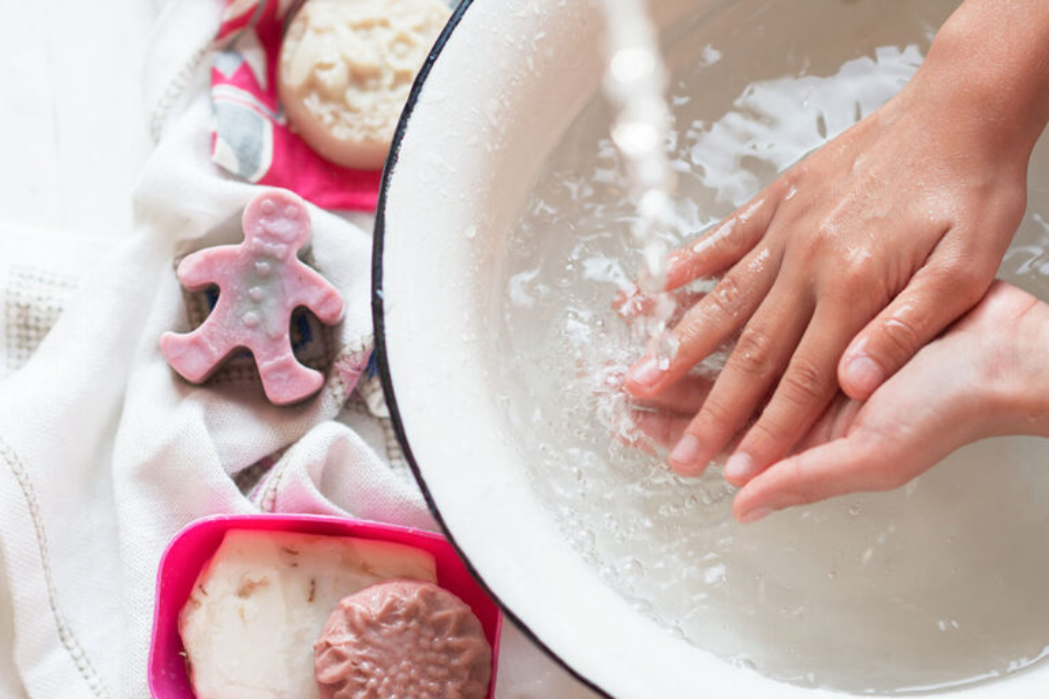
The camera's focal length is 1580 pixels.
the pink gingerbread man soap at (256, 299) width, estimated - 5.5 centimeters
